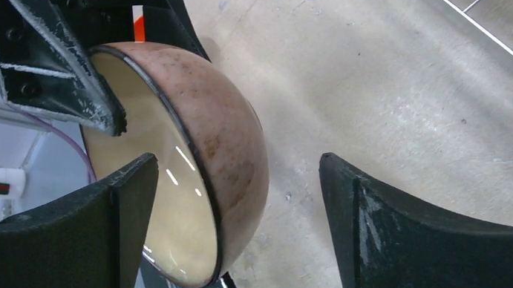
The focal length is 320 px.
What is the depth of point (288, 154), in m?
0.283
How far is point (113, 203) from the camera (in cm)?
9.7
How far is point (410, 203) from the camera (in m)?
0.087
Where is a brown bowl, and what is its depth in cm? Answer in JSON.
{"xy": [193, 124], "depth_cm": 11.5}
